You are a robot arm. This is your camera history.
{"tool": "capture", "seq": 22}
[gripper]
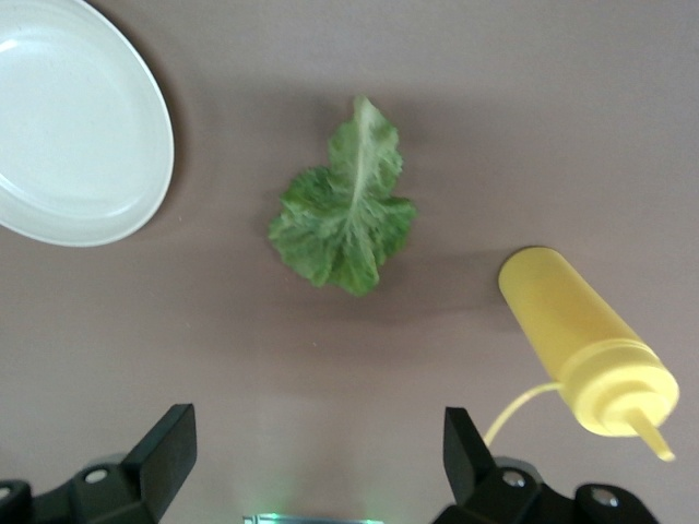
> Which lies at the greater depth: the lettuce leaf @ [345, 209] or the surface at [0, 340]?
The surface at [0, 340]
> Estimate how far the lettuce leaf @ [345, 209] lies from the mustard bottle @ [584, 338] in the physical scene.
20.4 centimetres
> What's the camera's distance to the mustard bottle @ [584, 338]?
27.9 centimetres
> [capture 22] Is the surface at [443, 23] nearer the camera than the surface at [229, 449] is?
Yep
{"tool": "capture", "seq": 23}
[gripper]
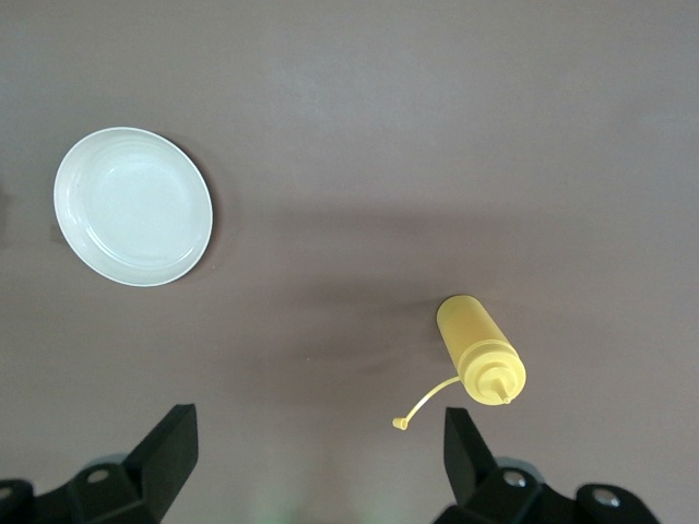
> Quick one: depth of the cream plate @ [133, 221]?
54.8 centimetres
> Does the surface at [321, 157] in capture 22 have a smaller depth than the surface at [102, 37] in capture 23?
Yep
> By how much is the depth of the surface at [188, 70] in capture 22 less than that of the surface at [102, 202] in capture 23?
21.8 centimetres
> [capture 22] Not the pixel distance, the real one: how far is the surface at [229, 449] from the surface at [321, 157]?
38.3 centimetres
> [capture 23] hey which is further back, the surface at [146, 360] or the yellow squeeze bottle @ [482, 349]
The surface at [146, 360]
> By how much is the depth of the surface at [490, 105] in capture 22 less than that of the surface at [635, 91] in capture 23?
16.2 centimetres
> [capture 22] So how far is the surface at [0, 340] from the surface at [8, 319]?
3.2 centimetres
